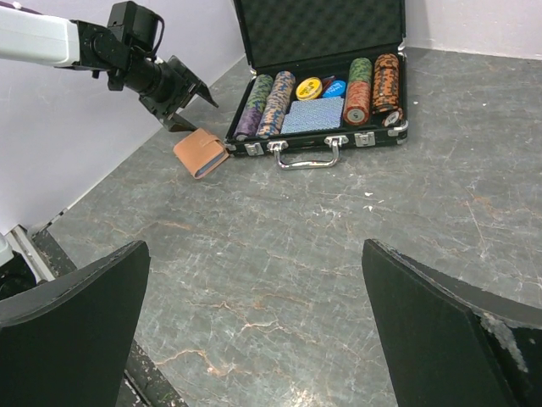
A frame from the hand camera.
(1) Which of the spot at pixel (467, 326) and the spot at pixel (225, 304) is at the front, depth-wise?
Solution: the spot at pixel (467, 326)
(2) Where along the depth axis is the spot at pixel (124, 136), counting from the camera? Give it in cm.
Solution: around 82.2 centimeters
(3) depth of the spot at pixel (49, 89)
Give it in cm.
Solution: around 68.1 centimeters
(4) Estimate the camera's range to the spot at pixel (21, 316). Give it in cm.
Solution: around 7.1 centimeters
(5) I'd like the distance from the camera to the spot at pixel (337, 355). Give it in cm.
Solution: around 39.0 centimeters
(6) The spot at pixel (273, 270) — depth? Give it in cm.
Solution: around 48.2 centimeters
